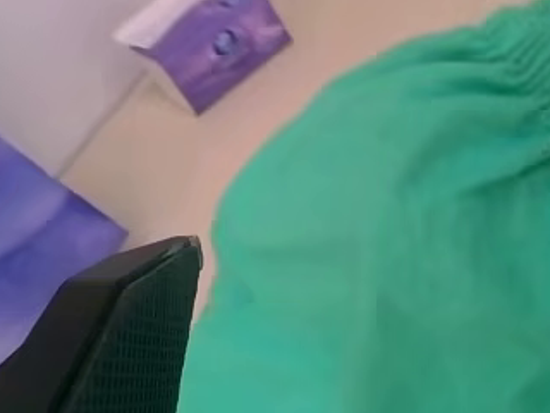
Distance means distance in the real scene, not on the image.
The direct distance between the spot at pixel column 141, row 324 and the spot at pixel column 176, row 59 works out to twenty inches.
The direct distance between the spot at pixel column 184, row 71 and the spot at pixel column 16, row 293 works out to nine inches.
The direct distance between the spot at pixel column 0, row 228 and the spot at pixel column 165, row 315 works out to fifteen inches.
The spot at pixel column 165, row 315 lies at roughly four inches from the camera.
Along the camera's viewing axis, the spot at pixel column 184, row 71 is twenty-three inches out.
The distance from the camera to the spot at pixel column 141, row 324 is three inches.
